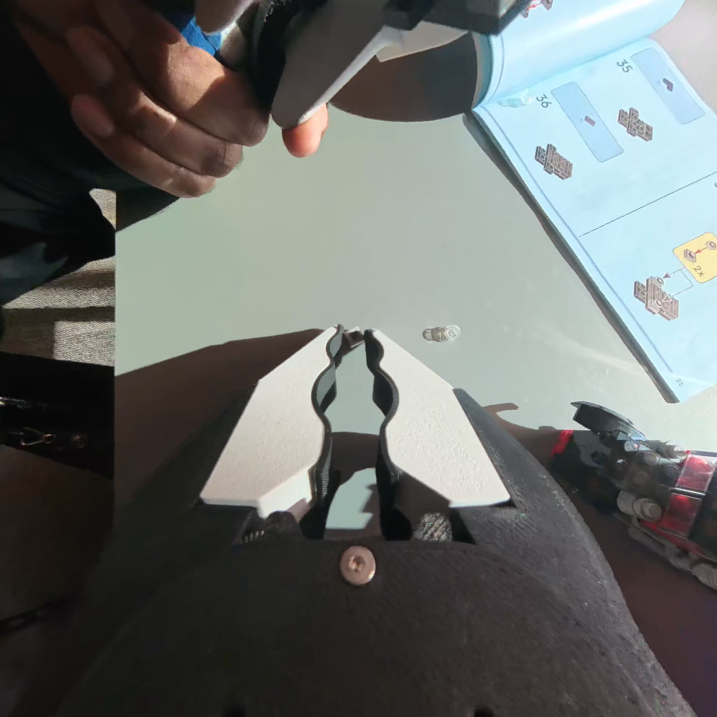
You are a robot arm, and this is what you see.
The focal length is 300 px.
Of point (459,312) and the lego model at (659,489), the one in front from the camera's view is the lego model at (659,489).
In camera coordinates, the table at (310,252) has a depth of seventeen centimetres.
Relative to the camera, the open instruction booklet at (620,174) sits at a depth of seventeen centimetres.
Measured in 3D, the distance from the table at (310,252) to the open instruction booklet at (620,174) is eighteen centimetres.
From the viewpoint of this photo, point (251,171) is eighteen centimetres away.
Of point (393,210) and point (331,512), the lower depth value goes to point (331,512).
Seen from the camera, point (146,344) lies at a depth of sixteen centimetres.
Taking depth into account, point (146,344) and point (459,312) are sixteen centimetres apart.
